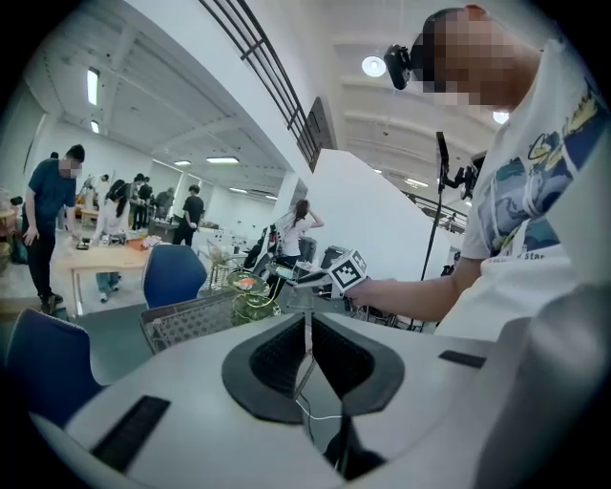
How far away does the spot at x=188, y=222 sit from the point where this was shot? Use a full sentence.
From the lens, the spot at x=188, y=222 is about 9 ft away.
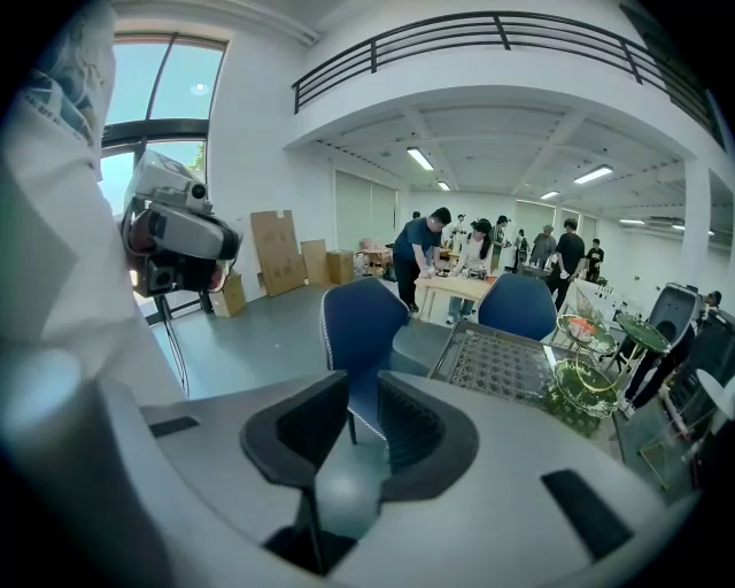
How far away does the spot at x=233, y=184 sit from the point where this was shot? Use a full sentence.
From the lens, the spot at x=233, y=184 is about 6 ft away.
